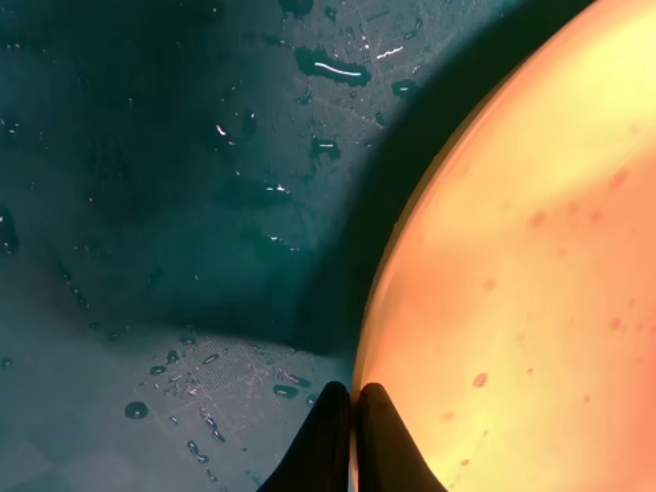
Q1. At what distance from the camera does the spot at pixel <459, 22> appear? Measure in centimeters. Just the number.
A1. 8.5

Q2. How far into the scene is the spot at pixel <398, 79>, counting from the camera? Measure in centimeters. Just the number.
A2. 8.6

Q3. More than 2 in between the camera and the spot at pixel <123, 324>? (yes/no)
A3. Yes.

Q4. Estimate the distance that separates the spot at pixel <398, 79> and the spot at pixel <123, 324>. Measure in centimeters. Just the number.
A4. 7.4

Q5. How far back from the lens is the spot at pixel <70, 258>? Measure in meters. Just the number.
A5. 0.086

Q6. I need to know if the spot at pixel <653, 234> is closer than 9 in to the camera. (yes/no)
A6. Yes.

